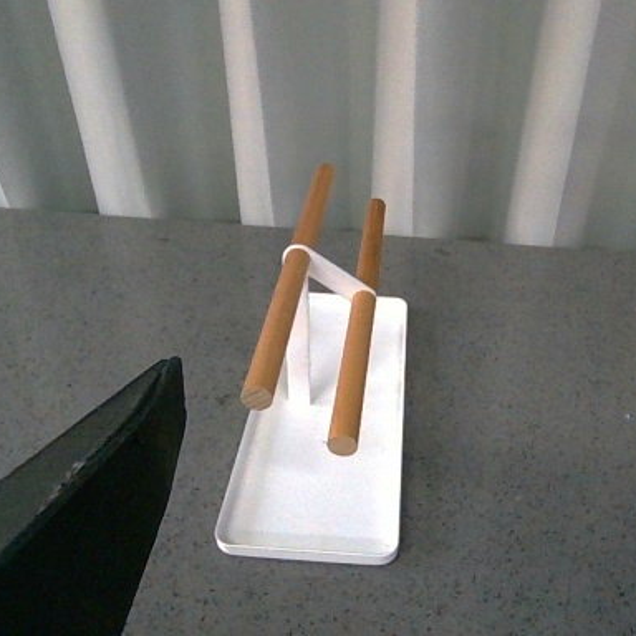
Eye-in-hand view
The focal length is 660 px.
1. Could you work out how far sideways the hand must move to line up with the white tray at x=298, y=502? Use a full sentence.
The lateral move that lines the hand up with the white tray at x=298, y=502 is 6.3 centimetres to the left.
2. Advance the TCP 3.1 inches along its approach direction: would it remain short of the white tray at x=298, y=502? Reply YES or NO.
YES.
